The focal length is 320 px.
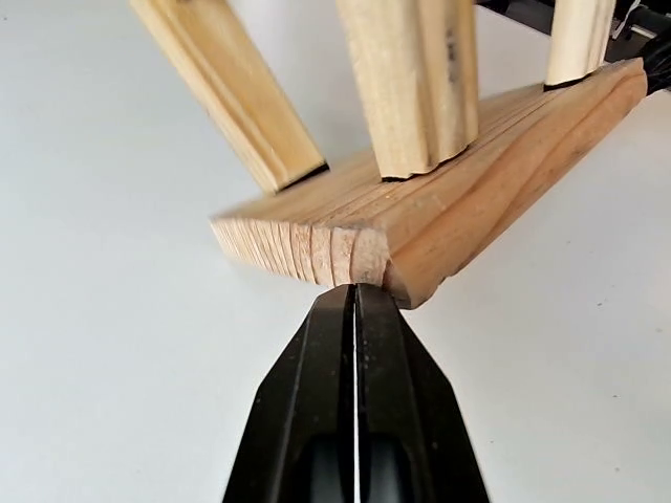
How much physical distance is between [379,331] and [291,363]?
0.066ft

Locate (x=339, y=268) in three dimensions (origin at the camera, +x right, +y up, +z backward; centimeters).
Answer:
(-0.2, 0.1, -10.1)

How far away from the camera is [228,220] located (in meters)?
0.153

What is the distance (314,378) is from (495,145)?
103mm

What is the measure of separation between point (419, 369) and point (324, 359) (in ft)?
0.063

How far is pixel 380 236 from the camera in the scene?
0.287 feet

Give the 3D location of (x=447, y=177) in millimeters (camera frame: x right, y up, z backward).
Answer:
(33, 31, -105)

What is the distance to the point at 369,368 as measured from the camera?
0.063m

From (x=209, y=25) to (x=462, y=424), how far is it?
181mm

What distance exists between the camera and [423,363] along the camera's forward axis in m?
0.065

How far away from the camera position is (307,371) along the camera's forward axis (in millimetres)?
63

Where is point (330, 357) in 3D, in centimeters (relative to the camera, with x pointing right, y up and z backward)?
(-0.3, -1.8, -6.5)

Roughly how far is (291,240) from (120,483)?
0.105m

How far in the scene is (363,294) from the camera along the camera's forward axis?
82 mm

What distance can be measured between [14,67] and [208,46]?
26.1cm

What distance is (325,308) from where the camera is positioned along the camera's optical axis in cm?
7.7

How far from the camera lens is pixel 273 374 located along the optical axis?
6.4 cm

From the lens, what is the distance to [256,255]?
142 millimetres
